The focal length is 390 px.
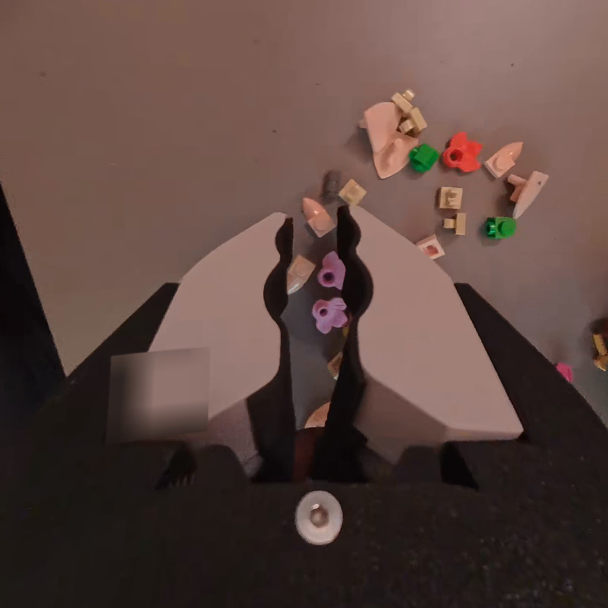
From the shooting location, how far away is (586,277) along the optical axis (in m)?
0.147

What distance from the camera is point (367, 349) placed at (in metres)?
0.079

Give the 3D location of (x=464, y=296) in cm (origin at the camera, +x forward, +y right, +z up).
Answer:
(9.0, 3.8, 0.3)

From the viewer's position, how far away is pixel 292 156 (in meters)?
0.144

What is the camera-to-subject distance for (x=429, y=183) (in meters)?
0.143

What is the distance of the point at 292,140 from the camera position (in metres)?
0.143

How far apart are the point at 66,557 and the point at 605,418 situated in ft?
0.602

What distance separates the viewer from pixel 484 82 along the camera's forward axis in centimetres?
13.4

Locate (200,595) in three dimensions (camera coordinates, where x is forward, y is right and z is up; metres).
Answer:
(0.049, -0.011, -0.031)

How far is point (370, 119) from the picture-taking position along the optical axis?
0.130 m

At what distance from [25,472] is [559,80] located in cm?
18.8

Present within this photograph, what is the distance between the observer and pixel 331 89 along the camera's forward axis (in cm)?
13.8

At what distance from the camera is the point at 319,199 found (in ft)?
0.485

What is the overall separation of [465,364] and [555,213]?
106 mm

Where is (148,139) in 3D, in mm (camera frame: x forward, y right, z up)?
(146, -59, 66)

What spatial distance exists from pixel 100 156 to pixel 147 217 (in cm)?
2.9
